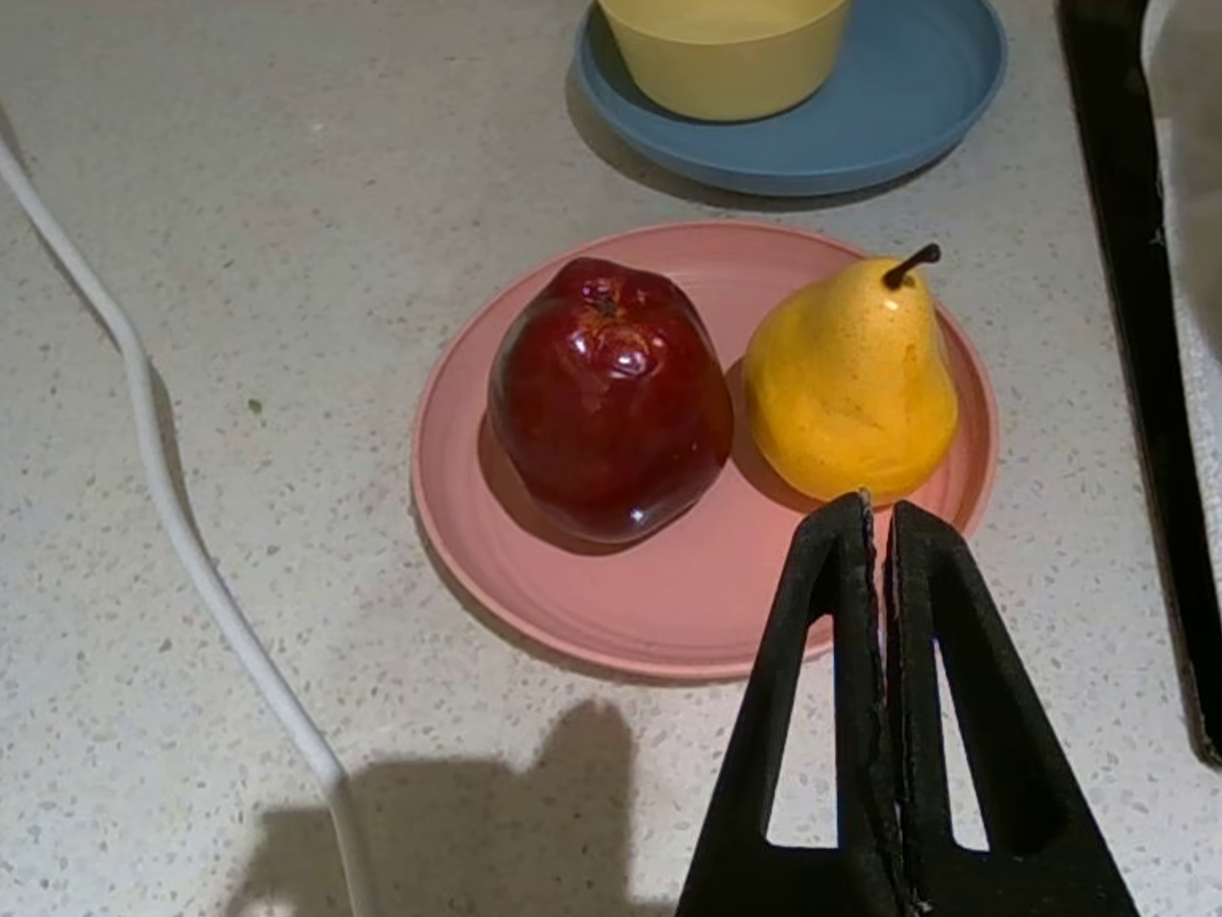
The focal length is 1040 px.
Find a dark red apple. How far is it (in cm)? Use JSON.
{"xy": [609, 406], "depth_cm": 27.8}
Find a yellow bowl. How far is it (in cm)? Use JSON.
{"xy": [730, 55], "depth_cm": 43.1}
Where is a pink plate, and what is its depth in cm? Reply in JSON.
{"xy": [652, 611], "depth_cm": 32.0}
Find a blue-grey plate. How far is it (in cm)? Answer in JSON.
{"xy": [908, 91], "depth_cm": 47.3}
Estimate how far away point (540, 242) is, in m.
0.419
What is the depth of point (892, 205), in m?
0.442
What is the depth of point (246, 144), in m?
0.444
